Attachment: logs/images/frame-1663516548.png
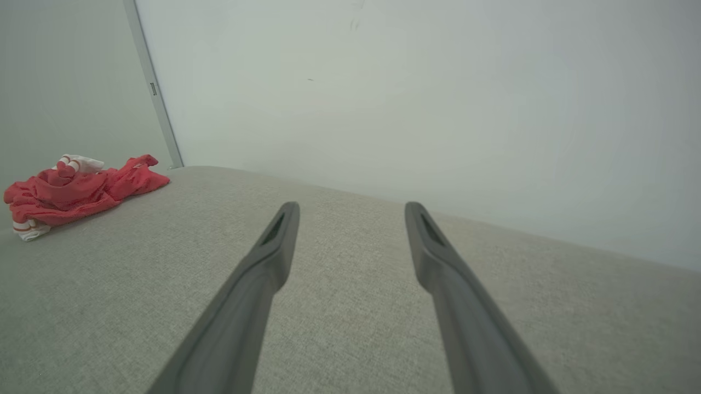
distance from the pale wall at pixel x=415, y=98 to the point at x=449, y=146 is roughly 0.104m
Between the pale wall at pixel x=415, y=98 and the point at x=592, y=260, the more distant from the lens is the pale wall at pixel x=415, y=98.
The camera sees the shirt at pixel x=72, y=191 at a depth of 0.345m.
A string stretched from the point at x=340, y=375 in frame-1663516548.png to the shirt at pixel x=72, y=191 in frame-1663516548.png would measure 0.427m.
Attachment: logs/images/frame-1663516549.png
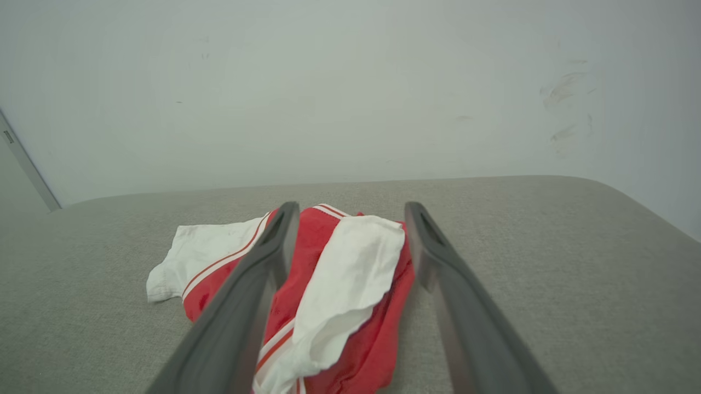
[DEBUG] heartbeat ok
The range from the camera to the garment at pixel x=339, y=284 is 0.196m.
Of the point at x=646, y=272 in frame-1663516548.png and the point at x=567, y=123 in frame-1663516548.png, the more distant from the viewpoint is the point at x=567, y=123 in frame-1663516548.png.
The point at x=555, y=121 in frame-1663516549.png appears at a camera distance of 0.557m.
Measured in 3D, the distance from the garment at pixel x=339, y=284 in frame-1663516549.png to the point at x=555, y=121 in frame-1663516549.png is 0.613m.
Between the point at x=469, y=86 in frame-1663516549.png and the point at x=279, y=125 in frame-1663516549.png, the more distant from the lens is the point at x=279, y=125 in frame-1663516549.png.
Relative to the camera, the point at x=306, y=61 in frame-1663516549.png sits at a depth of 0.563m.
